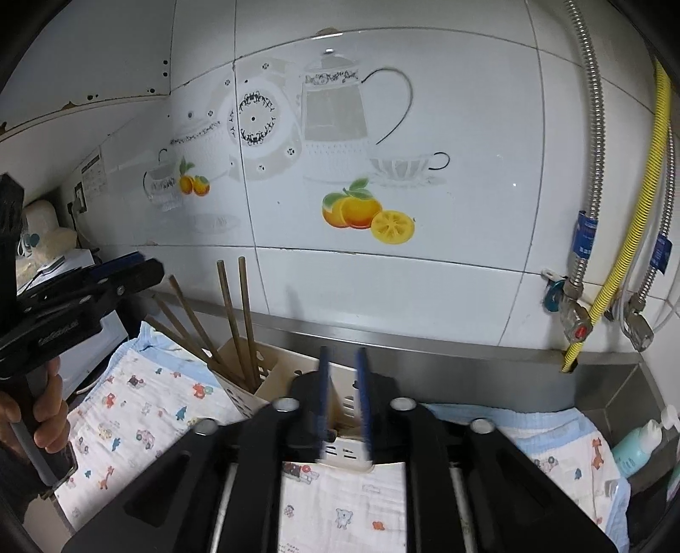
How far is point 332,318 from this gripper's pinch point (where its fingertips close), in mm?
226

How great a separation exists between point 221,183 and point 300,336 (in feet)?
0.758

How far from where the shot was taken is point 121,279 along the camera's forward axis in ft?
0.406

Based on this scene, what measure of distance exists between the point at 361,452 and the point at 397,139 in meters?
0.315

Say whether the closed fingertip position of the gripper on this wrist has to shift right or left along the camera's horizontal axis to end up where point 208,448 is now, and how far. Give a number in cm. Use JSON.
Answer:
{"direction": "left", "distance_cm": 3.9}

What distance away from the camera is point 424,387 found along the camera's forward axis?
33.5 cm

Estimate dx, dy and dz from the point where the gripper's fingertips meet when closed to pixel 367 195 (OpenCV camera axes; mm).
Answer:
(28, -132, 126)

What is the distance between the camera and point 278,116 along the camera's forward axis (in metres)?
0.232

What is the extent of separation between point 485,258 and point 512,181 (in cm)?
8.8

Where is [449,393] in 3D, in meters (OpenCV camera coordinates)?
(0.157, 0.148, 0.328)

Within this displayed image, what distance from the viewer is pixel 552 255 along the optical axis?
0.216 meters

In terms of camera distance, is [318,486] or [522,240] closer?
[522,240]

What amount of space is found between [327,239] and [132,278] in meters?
0.210

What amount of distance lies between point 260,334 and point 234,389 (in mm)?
134

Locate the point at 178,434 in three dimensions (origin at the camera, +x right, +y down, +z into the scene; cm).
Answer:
(-25.2, 22.7, 30.8)

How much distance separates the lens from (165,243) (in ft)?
1.266

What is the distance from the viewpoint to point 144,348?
467 mm

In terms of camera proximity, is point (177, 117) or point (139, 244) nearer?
point (177, 117)

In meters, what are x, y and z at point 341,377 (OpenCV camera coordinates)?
(0.002, 0.091, 0.262)

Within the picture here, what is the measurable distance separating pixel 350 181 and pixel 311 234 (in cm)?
7.9

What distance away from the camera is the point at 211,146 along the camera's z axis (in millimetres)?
270

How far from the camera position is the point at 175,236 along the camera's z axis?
14.57 inches

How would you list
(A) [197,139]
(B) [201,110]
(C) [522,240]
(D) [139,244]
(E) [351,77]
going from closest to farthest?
(E) [351,77] → (C) [522,240] → (B) [201,110] → (A) [197,139] → (D) [139,244]

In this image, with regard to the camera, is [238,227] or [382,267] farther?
[238,227]

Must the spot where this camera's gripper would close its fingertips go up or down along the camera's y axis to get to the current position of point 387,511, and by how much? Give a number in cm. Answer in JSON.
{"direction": "down", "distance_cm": 22.5}

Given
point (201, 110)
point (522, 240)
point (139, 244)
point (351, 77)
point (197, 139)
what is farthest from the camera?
point (139, 244)

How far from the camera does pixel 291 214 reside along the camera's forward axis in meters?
0.292
